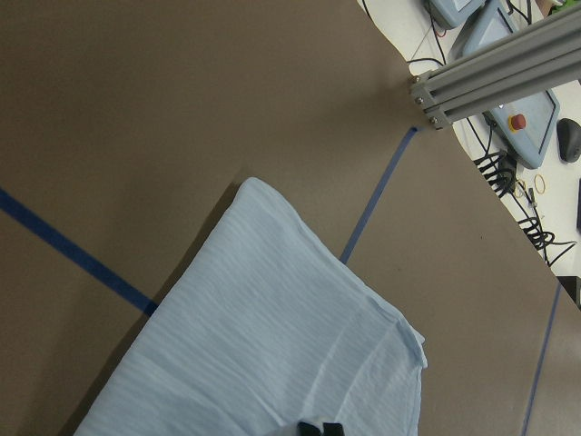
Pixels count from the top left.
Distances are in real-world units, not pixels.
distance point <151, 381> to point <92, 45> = 25.0 centimeters
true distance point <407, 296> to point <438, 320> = 6.4 centimeters
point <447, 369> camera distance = 50.1 centimeters
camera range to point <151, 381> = 30.6 centimeters
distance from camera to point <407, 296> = 47.7 centimeters
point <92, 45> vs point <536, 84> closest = Point <92, 45>
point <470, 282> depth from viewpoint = 55.3 centimeters
